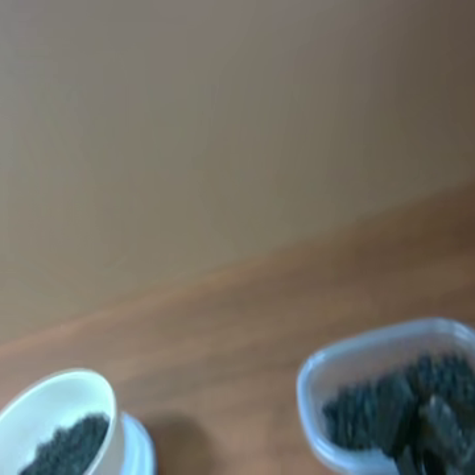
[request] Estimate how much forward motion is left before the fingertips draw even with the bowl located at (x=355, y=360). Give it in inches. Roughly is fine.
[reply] ~10in
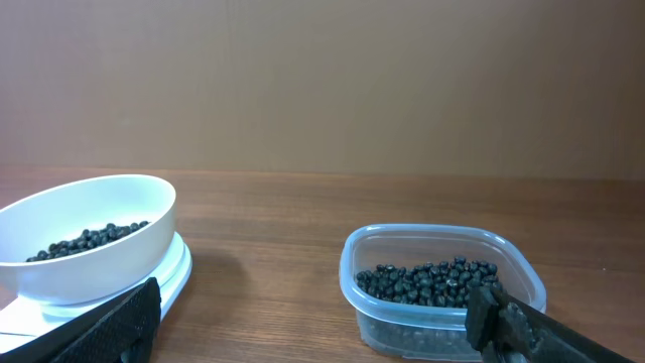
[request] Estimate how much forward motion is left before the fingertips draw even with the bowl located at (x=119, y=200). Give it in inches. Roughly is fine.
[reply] ~11in
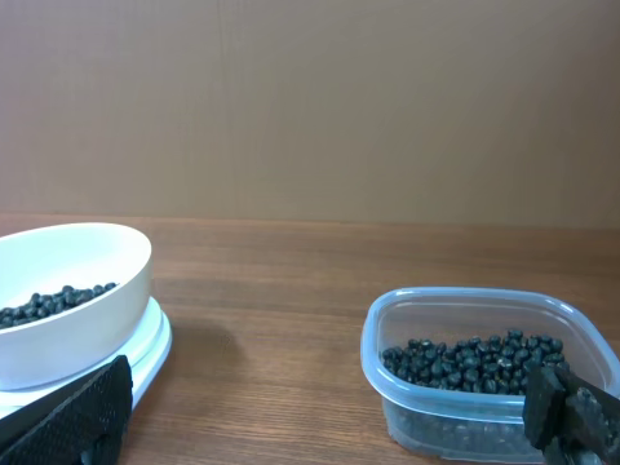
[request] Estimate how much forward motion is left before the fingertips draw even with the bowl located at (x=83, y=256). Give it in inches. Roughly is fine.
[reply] ~11in
